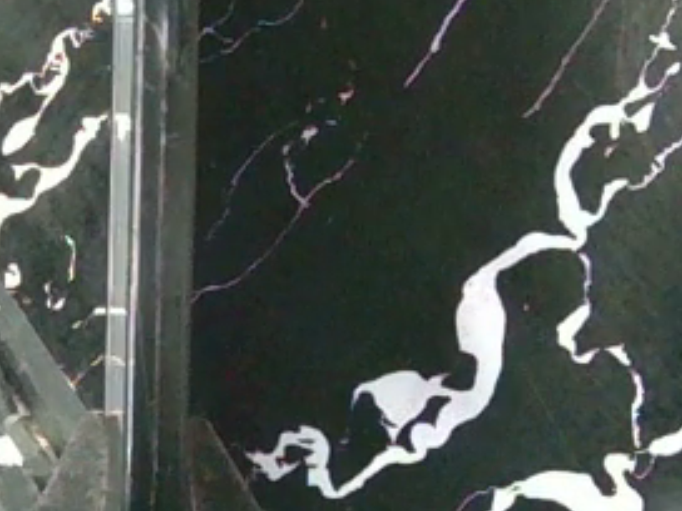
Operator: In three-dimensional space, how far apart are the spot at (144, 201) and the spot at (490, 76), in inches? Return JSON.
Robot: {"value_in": 7.0}
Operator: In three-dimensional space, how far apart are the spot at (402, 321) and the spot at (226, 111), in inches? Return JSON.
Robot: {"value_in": 2.9}
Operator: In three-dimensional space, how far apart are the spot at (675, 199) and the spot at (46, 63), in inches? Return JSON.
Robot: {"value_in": 7.0}
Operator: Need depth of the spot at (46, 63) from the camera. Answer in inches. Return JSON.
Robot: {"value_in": 12.3}
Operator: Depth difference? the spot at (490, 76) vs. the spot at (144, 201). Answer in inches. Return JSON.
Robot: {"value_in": 6.6}
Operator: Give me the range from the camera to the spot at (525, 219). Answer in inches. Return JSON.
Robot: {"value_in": 10.0}
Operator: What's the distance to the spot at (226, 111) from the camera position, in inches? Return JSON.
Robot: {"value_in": 11.3}
